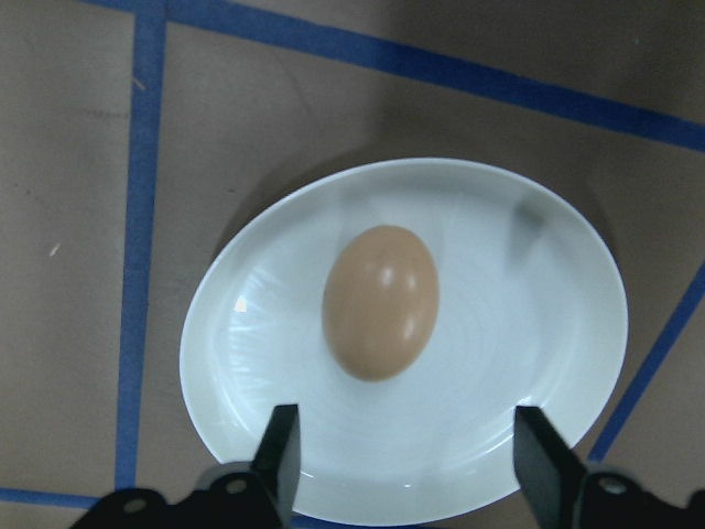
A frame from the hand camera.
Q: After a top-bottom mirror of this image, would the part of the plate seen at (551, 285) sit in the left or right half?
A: right
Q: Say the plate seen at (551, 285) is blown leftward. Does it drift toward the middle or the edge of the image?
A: the middle
